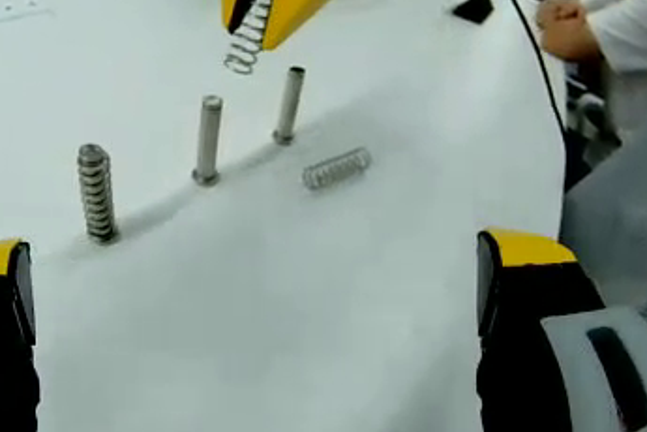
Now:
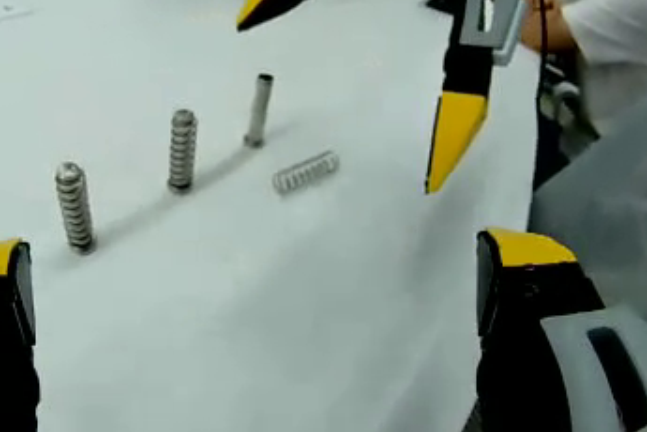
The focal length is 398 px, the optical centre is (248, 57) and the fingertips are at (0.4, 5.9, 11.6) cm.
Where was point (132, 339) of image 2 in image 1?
[151, 333]
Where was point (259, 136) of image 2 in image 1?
[289, 131]
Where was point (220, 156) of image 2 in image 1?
[247, 150]
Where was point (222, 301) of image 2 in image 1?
[247, 297]
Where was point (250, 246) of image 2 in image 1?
[275, 243]
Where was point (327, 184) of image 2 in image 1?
[358, 181]
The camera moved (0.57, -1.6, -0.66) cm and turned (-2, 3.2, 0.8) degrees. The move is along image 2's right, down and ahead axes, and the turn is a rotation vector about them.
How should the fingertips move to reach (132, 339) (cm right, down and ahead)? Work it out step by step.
In image 1: (151, 333)
Lens distortion: too large to triangulate
Depth by eye ≈ 15.1 cm
Right of the camera ≈ -5.6 cm
Down from the camera ≈ 13.6 cm
From the fingertips = (right, down, depth) - fingertips = (-5.6, 13.6, 15.1) - (0.4, 5.9, 11.6) = (-6.0, 7.7, 3.5) cm
Is that point where the fingertips would close? no
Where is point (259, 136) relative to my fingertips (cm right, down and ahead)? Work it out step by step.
In image 1: (289, 131)
Lens distortion: small
Without the rotation = (289, 131) rotated by (2, -3.2, -0.8) degrees = (267, 116)
Shift in y = 116 - 136 = -20 px
Pixels from centre = 116 - 57 = 59 px
Depth = (focal length × move down - pixels from centre × move ahead) / shift = (398 × (-1.6) - 59 × (-0.66)) / (-20) = (-636.8 - (-38.94)) / (-20) = -597.86 / (-20) = 29.9 cm
Right of the camera = (x - centre x) × depth / focal length = (259 - 248) × 29.9 / 398 = 0.8 cm
Down from the camera = (y - centre y) × depth / focal length = (136 - 57) × 29.9 / 398 = 5.9 cm
From the fingertips = (right, down, depth) - fingertips = (0.8, 5.9, 29.9) - (0.4, 5.9, 11.6) = (0.4, 0.0, 18.3) cm
Is that point where the fingertips would close? no
